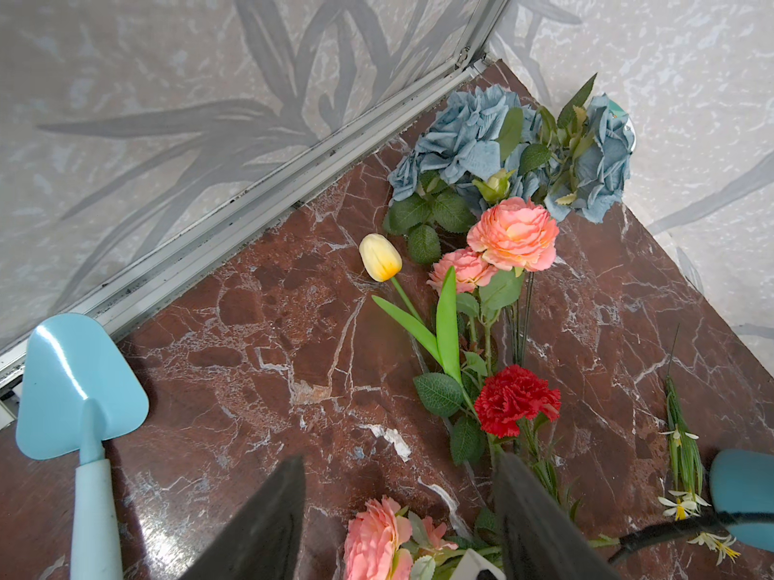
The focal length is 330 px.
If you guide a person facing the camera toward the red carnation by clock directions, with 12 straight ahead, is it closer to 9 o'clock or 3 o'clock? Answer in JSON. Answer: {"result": "9 o'clock"}
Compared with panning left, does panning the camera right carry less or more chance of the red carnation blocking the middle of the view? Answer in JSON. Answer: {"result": "more"}
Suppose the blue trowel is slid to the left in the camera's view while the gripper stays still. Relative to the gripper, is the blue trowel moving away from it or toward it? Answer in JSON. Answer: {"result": "away from it"}
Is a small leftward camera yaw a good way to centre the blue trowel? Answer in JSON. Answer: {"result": "yes"}
